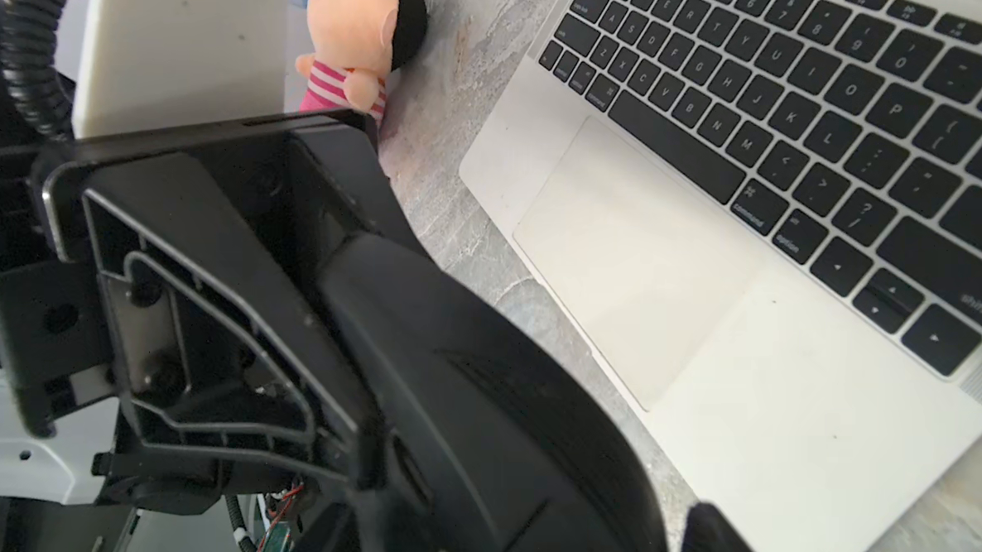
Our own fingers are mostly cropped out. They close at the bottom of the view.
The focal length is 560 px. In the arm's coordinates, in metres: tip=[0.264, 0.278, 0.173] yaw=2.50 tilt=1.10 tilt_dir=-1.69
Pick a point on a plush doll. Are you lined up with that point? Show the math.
Plush doll: pixel (364, 2)
Spot straight below the gripper: (529, 535)
Gap right in the image: about -0.271 m
Gap up in the image: about 0.349 m
Image right, in the arm's axes = (cos(yaw), sin(yaw)) = (cos(2.50), sin(2.50)) = (-0.801, 0.598)
Image up, in the arm's axes = (-sin(yaw), cos(yaw)) = (-0.598, -0.801)
Move = gap right * image right + gap up * image up = -0.271 * (-0.801, 0.598) + 0.349 * (-0.598, -0.801) = (0.008, -0.442) m
Target = tip + move = (0.264, 0.278) + (0.008, -0.442) = (0.272, -0.164) m
Distance to move = sqrt(0.008^2 + (-0.442)^2) = 0.442 m
Lined up (within 0.02 m)? 0.442 >= 0.02, so no
